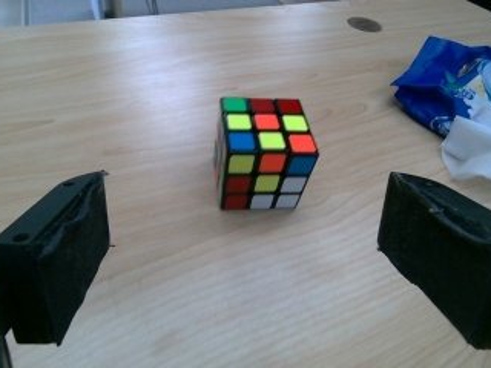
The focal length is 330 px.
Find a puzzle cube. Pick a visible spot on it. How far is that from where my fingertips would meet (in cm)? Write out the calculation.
Where the fingertips would meet: at (238, 206), depth ≈ 11.4 cm
Puzzle cube: at (266, 146), depth ≈ 20.0 cm
Ahead = object depth − fingertip depth = 20.0 − 11.4 = 8.6 cm
Right of the fingertips ≈ 2.4 cm
Down from the fingertips ≈ -3.0 cm
Straight-line distance = √(ahead² + right² + down²) = √(8.6² + 2.4² + (-3.0)²) = 9.4 cm
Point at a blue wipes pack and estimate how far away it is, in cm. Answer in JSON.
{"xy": [462, 80], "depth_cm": 32.0}
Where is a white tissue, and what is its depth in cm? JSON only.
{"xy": [487, 149], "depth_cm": 26.4}
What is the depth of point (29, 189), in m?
0.235
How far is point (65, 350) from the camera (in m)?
0.169
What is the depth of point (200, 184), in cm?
24.9
